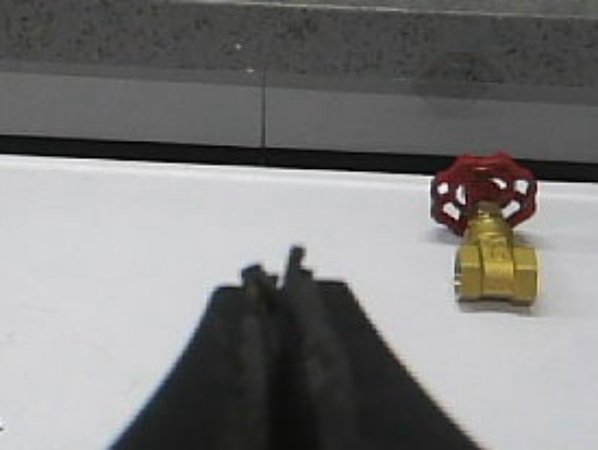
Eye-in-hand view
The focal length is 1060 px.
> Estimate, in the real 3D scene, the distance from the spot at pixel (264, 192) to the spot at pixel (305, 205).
Around 2.6 cm.
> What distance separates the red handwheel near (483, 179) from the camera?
Around 51.7 cm.
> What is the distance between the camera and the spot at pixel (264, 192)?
Around 57.8 cm.
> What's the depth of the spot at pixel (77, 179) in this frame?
Around 58.7 cm.
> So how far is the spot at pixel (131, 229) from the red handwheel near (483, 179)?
Around 17.7 cm.
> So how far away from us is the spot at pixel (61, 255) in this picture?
Around 51.6 cm.
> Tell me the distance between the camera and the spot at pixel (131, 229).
Around 53.9 cm.
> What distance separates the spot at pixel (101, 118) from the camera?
Around 60.3 cm.
